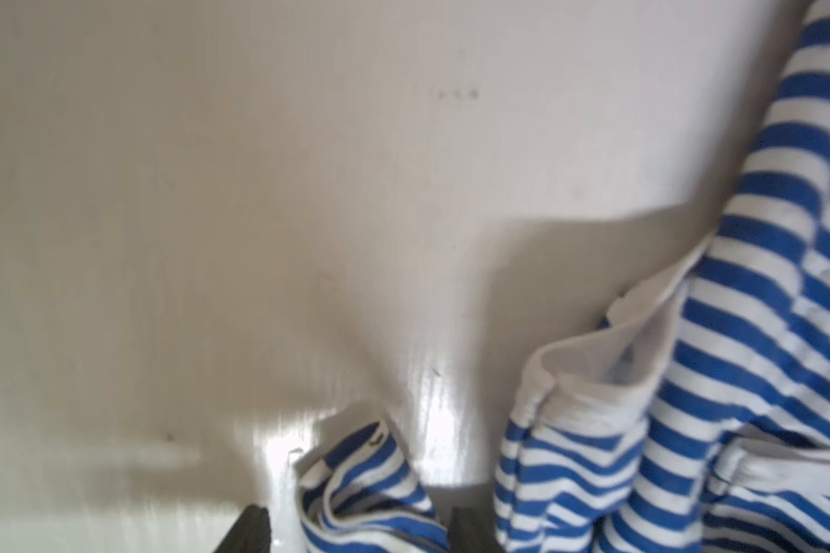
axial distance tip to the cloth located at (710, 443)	0.8 centimetres
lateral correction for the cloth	Right
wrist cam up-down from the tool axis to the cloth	Up by 1.7 centimetres
